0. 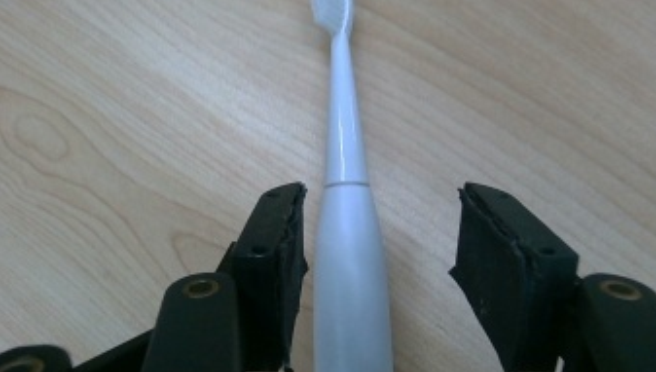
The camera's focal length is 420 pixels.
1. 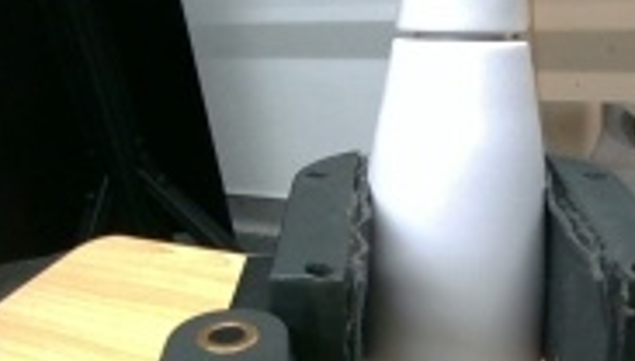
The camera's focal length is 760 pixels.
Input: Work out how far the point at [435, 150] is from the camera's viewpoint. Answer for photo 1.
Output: 9.2 centimetres
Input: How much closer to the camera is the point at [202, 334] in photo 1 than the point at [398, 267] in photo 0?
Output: 7.7 centimetres
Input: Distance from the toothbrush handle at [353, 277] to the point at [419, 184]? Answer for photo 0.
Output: 4.6 centimetres
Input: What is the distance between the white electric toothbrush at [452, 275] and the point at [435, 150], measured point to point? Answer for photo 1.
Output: 1.6 centimetres
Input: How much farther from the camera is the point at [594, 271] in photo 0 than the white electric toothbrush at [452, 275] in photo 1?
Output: 5.5 centimetres
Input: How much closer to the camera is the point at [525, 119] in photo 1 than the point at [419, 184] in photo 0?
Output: 6.3 centimetres
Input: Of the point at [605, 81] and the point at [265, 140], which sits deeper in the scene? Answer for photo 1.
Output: the point at [265, 140]
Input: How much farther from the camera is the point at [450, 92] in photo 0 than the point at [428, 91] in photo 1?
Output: 7.0 centimetres
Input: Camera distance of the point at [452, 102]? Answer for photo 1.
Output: 9.1 centimetres
